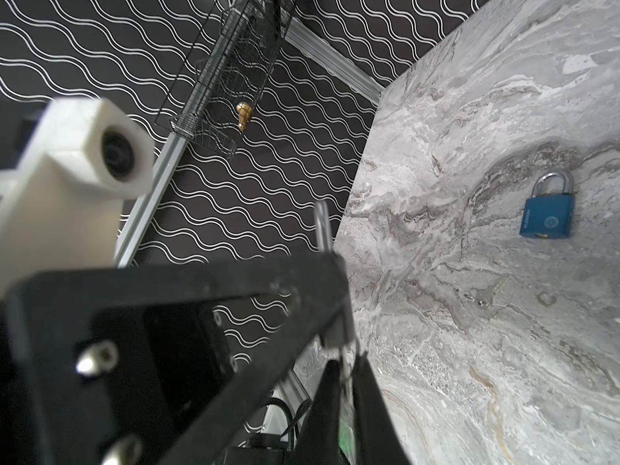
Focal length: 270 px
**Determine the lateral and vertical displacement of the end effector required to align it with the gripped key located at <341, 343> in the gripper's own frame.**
0.1 centimetres left, 1.9 centimetres up

